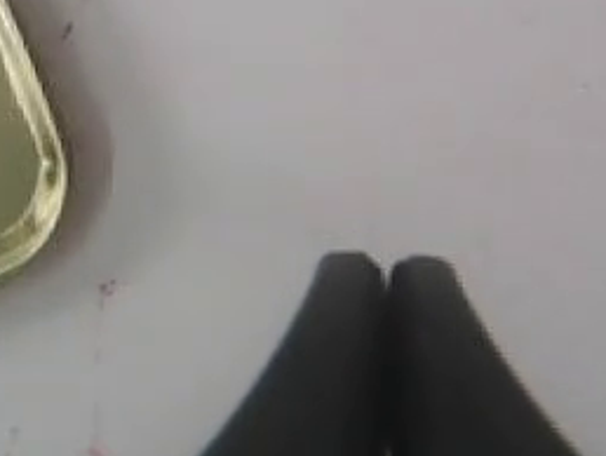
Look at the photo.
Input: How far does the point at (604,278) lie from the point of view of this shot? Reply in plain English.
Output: It's roughly 271 millimetres from the lens.
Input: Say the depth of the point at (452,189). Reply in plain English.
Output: It's about 275 millimetres away.
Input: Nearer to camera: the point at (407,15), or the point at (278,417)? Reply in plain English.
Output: That's the point at (278,417).
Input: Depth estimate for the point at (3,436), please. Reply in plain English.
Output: 289 millimetres or so.
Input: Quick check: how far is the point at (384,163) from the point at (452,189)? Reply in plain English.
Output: I'd say 17 millimetres.
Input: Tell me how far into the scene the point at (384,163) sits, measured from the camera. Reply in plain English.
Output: 277 millimetres, roughly.
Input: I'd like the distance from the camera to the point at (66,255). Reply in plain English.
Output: It's roughly 287 millimetres from the lens.
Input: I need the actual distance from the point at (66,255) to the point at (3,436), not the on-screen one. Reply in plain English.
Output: Roughly 44 millimetres.
